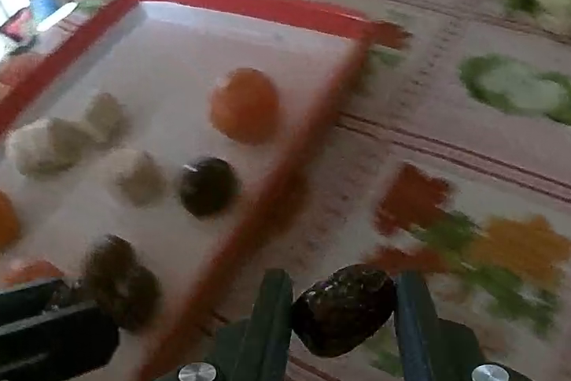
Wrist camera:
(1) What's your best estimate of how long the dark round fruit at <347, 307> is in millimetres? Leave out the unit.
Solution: 27
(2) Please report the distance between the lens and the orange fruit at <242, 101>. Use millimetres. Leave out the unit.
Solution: 223
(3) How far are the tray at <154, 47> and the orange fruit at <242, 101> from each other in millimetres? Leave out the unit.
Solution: 128
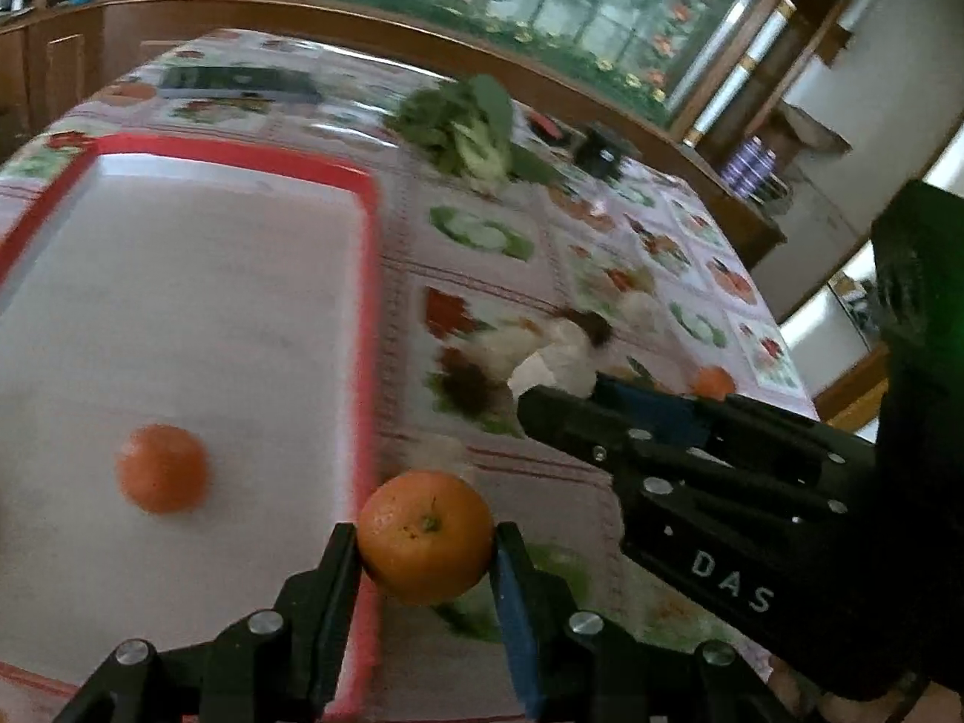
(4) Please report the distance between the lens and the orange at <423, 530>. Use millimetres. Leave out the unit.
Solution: 101
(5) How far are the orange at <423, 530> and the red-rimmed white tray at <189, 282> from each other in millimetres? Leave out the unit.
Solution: 181
